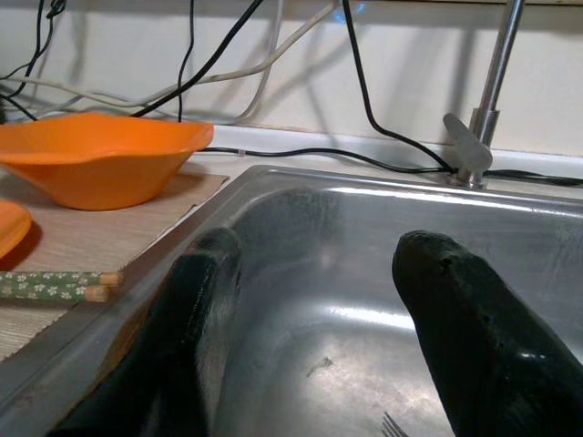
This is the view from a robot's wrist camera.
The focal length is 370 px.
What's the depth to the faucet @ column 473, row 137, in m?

Estimated at 0.385 metres.

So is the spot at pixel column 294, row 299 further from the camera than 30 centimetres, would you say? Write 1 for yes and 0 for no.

1

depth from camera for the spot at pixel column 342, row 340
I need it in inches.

17.0 inches from the camera.

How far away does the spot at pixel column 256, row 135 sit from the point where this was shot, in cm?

Estimated at 51.5 centimetres.

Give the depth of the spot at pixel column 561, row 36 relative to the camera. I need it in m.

Close to 0.414 metres.

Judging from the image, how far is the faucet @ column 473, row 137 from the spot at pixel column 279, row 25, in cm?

Around 26.8 centimetres.

